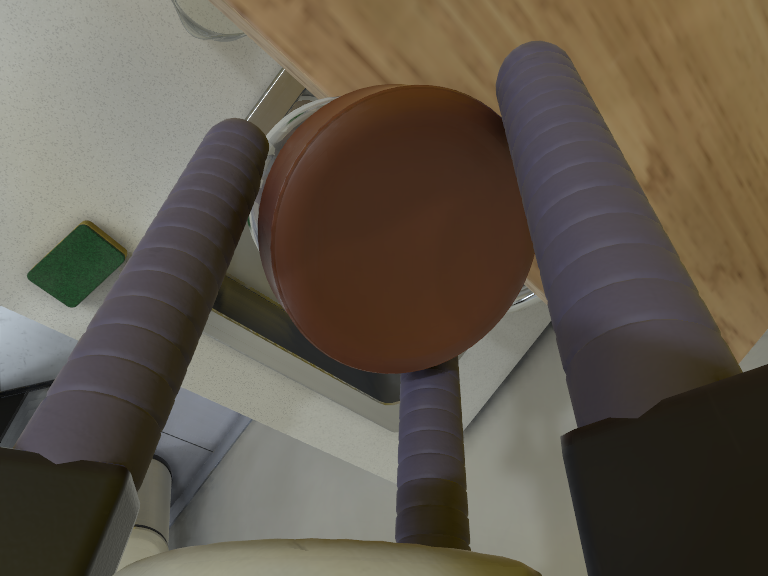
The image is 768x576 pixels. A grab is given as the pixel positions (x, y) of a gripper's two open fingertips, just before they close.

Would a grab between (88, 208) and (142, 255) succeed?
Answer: No

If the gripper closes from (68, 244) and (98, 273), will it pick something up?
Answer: No

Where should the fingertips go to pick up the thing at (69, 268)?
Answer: [[49, 238], [110, 283]]

